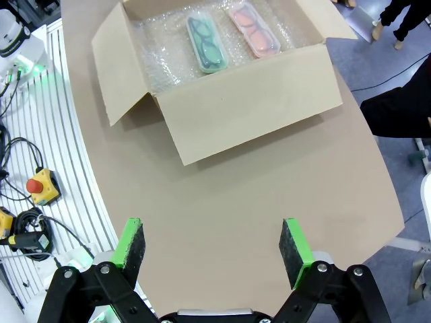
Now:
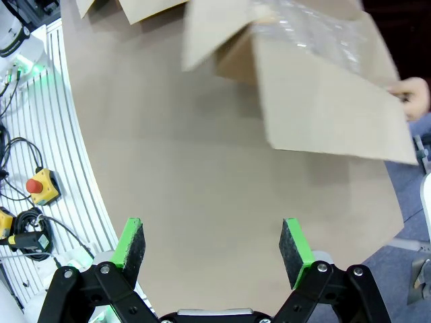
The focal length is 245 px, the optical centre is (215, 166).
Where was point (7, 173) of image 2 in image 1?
[7, 173]
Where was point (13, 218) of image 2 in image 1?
[13, 218]
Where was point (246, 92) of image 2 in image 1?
hidden
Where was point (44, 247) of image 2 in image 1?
[44, 247]
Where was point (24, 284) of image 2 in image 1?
[24, 284]
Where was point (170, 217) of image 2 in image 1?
[170, 217]
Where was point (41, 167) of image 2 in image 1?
[41, 167]
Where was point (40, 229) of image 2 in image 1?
[40, 229]
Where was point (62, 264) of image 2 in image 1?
[62, 264]
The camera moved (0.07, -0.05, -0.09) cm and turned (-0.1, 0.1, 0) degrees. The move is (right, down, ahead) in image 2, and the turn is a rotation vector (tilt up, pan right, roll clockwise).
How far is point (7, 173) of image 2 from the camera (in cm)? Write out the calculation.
Same point in image 1: (7, 173)
Lens distortion: too large to triangulate
Depth ≈ 55.2 cm
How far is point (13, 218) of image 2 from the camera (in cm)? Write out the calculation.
Same point in image 1: (13, 218)
Lens distortion: too large to triangulate
Depth ≈ 56.7 cm
